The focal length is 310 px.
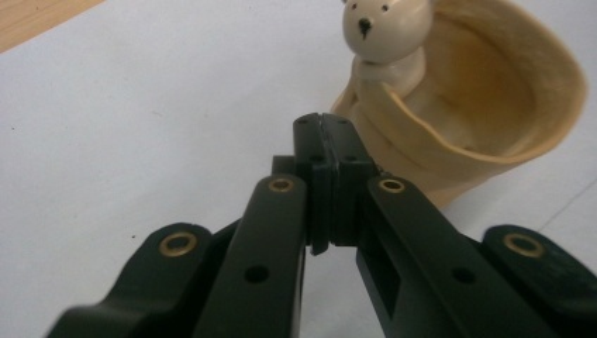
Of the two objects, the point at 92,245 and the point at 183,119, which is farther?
the point at 183,119

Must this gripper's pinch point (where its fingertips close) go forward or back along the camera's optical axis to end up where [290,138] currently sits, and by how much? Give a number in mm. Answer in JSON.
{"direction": "forward", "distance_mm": 75}

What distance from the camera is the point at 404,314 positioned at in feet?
0.206

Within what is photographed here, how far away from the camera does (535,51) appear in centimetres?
11.6

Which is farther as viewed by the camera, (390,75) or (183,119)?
(183,119)

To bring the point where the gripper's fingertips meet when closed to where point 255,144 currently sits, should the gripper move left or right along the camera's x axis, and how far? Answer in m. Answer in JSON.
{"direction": "left", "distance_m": 0.030}

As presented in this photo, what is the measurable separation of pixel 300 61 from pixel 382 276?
15.9 cm

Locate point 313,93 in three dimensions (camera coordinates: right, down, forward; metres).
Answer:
(0.009, -0.048, 0.192)

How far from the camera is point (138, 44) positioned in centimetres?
20.7

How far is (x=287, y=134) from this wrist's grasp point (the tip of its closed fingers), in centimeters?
7.9

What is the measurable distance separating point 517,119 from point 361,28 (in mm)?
85

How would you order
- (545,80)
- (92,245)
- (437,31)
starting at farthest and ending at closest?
(92,245)
(437,31)
(545,80)

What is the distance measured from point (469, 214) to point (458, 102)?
6.2cm

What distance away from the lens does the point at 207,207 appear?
0.169 m

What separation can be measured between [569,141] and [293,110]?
0.536 ft

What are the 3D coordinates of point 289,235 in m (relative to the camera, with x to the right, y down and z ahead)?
(-0.002, 0.014, 0.063)

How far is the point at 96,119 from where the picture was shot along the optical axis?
0.189 meters

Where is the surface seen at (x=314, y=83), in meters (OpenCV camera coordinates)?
(0.010, -0.054, 0.195)

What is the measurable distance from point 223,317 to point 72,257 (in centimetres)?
16.0

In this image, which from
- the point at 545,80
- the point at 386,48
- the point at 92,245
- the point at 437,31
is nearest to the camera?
the point at 386,48

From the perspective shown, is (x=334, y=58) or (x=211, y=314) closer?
(x=211, y=314)

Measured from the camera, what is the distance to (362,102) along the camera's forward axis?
0.110m

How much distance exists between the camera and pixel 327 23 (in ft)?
0.690

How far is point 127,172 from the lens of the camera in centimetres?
17.7

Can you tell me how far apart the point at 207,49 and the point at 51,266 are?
15.6 cm

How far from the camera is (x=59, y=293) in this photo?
0.156 metres

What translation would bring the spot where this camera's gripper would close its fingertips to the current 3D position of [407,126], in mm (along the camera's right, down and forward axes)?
(33, -10, -2)
